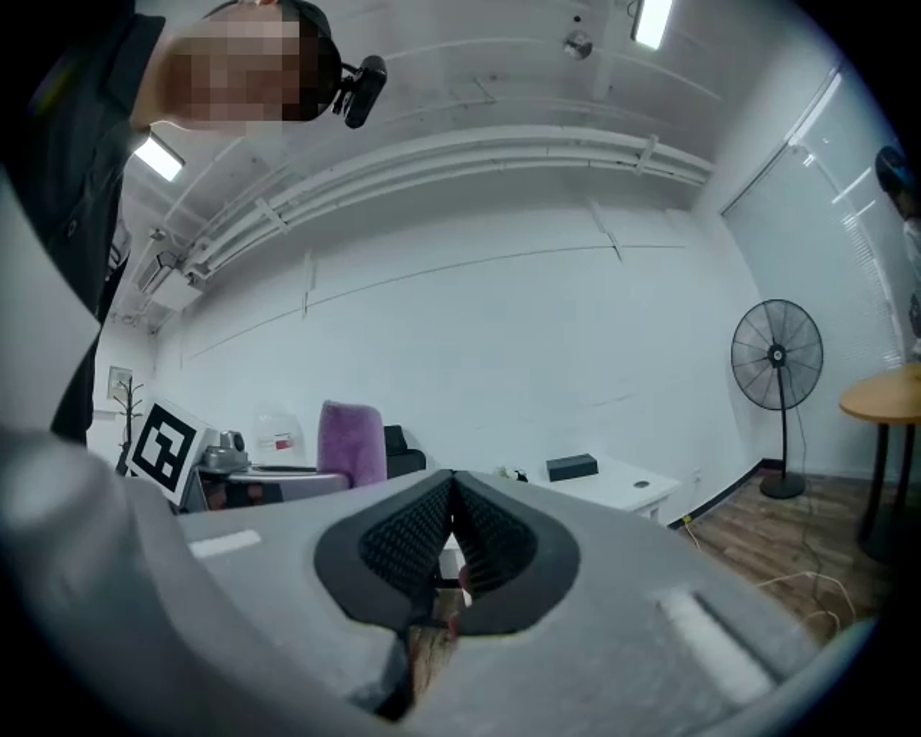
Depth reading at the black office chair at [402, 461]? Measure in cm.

Roughly 114.7 cm

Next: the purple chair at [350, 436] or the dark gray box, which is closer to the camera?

The purple chair

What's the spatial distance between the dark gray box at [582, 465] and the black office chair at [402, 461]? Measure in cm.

Roughly 94.4 cm

